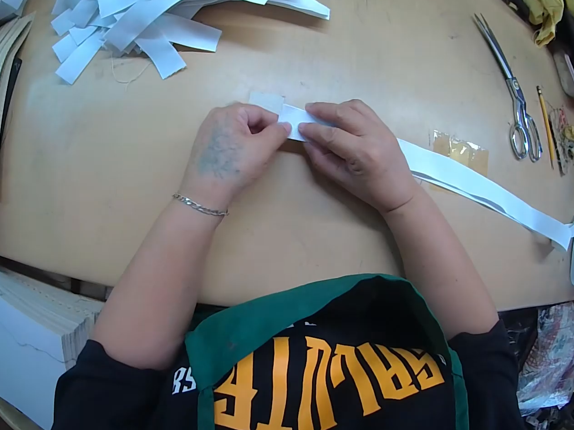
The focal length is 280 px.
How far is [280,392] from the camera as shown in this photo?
0.540 ft

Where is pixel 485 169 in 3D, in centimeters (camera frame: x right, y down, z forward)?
(27.2, -6.0, 30.6)

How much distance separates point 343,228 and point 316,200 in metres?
0.040

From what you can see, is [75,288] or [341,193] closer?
[341,193]

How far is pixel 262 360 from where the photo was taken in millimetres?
178

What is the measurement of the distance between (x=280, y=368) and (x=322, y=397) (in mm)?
45

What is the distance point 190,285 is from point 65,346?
232mm

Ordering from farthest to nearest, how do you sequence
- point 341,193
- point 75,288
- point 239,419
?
point 75,288 → point 341,193 → point 239,419

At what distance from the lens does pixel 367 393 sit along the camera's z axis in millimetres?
167

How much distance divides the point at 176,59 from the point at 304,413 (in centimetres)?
34.4

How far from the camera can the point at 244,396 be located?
0.152 metres

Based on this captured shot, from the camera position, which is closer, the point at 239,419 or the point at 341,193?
the point at 239,419

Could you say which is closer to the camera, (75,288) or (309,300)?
(309,300)

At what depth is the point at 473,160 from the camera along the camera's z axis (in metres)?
0.305

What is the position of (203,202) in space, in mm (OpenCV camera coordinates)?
(-60, -9, 194)

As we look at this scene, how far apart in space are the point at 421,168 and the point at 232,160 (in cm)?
21.7

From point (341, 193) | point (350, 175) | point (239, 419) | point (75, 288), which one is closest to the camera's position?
point (239, 419)

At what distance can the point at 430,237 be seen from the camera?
23.7cm

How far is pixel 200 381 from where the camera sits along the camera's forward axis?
0.505 feet

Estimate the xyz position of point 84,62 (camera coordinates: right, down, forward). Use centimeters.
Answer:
(-24.3, -19.3, 24.0)

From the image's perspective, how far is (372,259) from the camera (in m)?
0.291

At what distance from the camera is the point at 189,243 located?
0.644 feet

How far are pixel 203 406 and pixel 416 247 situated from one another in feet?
0.721
